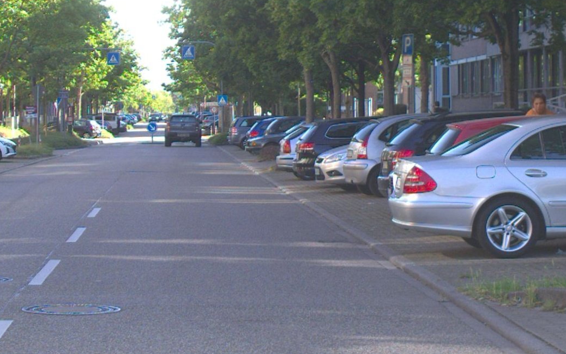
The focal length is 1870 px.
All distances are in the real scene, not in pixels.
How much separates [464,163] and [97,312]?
6.04 metres

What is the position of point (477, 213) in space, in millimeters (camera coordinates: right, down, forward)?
(2012, 373, 19419)

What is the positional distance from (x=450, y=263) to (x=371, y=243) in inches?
142

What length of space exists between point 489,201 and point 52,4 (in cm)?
5619

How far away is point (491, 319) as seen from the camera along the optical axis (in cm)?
1461

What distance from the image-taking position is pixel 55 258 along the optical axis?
20.3m

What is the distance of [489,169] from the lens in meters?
19.5

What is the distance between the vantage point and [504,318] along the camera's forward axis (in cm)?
1437

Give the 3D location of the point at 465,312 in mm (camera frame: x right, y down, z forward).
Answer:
(1472, 1084, 15148)

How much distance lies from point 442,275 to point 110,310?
4.45 metres

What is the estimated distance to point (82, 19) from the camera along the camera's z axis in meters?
74.0

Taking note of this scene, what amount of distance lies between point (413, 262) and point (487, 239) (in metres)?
1.38

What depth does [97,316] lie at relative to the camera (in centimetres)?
1428

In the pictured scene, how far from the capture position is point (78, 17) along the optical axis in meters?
77.5

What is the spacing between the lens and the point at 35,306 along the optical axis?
592 inches

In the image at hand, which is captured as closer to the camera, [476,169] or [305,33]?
[476,169]

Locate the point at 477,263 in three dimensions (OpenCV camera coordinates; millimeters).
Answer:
(2001, 879, 19369)

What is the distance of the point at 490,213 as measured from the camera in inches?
765

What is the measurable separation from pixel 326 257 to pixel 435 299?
16.3ft
